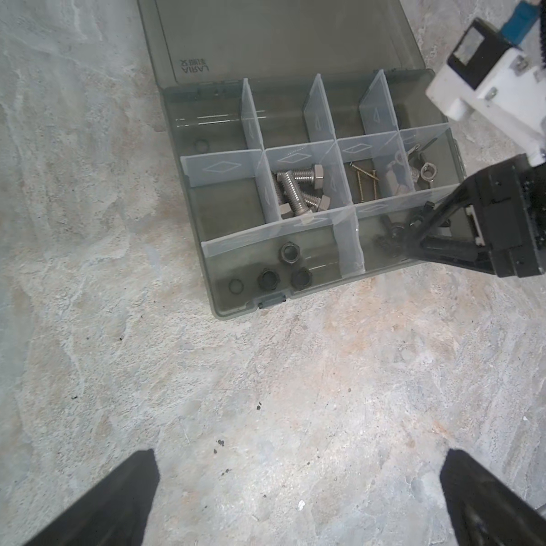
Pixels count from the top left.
**how much distance between gripper fingers and the lid at 212,40
I need it in mm.**
401 mm

**Which way and how far, on each of its three axes, should the hand travel to reach the grey-green organizer case at 300,103? I need it in mm.**
Right: 6 mm, up: 110 mm and forward: 328 mm

